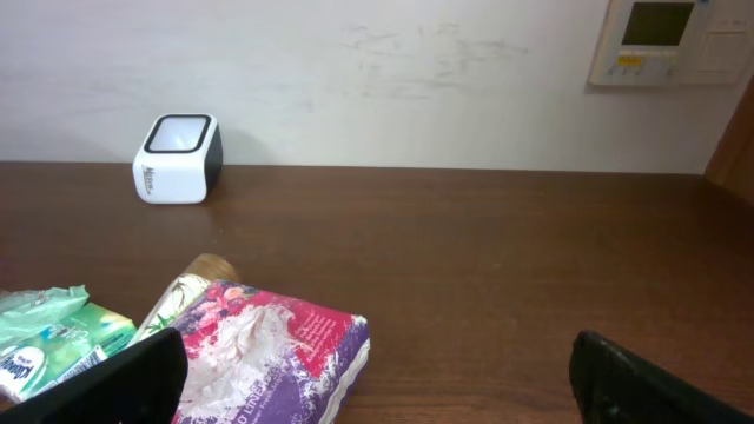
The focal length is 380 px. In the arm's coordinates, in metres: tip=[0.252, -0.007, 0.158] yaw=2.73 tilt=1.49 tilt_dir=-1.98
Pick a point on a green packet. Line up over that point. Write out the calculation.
Green packet: at (92, 333)
Going straight down, the gripper lands: below the image
Offset right in the image ≈ -0.202 m
Offset up in the image ≈ 0.128 m
Image right, in the arm's axes = (cos(yaw), sin(yaw)) = (cos(2.73), sin(2.73)) = (-0.916, 0.400)
Image up, in the arm's axes = (-sin(yaw), cos(yaw)) = (-0.400, -0.916)
Move = offset right * image right + offset up * image up = -0.202 * (-0.916, 0.400) + 0.128 * (-0.400, -0.916) = (0.134, -0.198) m
Target = tip + move = (0.252, -0.007) + (0.134, -0.198) = (0.386, -0.205) m
Length of the move = sqrt(0.134^2 + (-0.198)^2) = 0.239 m
Lined up already (within 0.02 m)? 0.239 >= 0.02, so no
